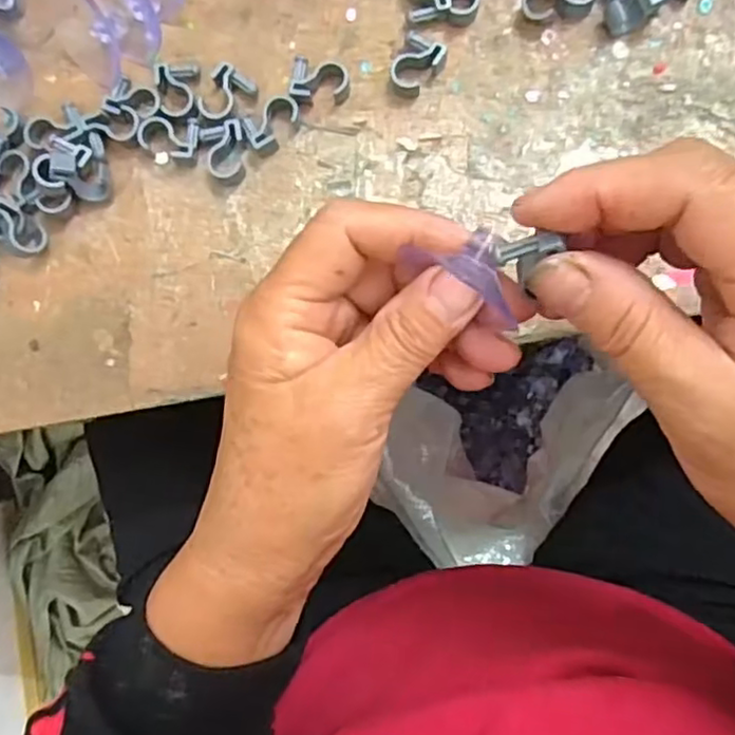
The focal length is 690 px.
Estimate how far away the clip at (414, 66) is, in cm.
29.2
